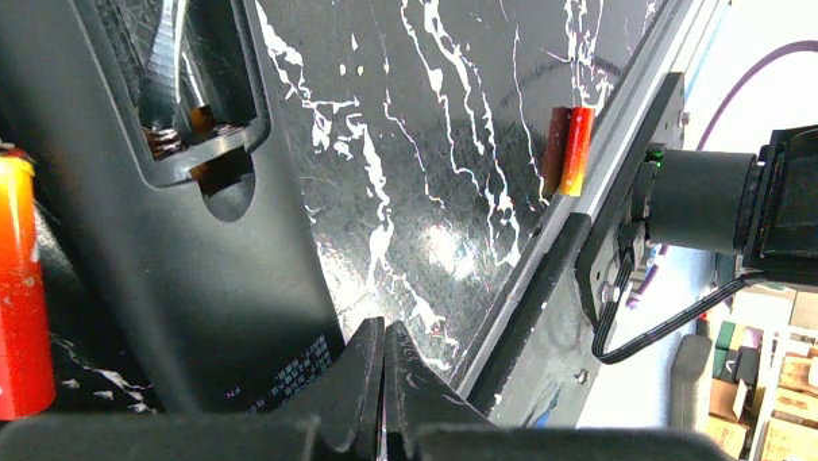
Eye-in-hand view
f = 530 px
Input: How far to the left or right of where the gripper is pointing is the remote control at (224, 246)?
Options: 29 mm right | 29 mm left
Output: 29 mm left
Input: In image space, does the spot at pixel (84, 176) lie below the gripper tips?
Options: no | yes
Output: no
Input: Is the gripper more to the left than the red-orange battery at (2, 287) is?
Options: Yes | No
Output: No
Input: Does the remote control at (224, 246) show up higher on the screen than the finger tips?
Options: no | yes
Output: yes
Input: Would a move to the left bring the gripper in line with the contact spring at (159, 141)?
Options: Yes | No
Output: Yes
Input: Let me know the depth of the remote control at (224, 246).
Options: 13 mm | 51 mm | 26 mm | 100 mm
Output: 100 mm
